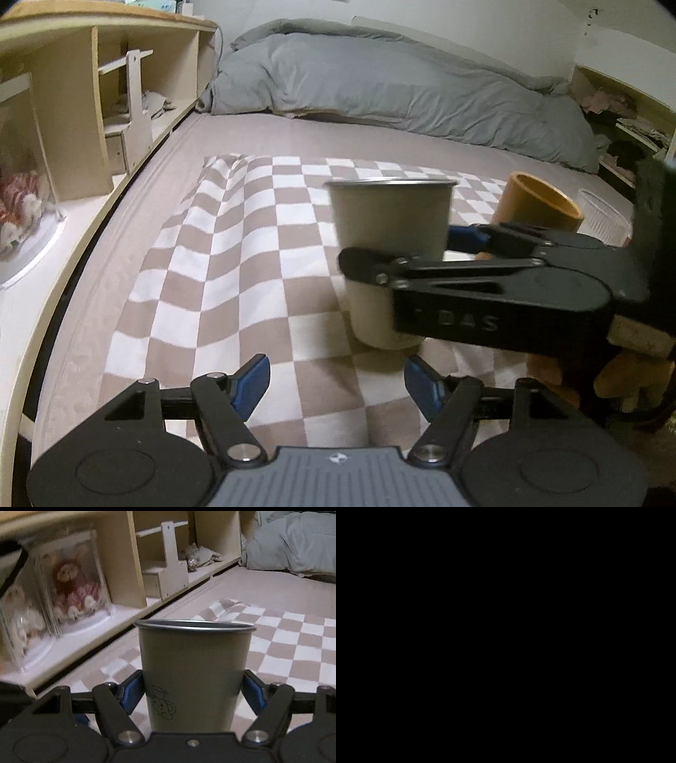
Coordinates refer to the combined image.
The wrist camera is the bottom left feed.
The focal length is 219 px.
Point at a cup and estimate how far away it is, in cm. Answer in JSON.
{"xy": [193, 666], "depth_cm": 10.0}
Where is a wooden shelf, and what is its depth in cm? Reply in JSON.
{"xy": [131, 540], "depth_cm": 46.1}
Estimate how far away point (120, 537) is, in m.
0.466
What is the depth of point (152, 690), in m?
0.114
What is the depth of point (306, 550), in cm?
80.3
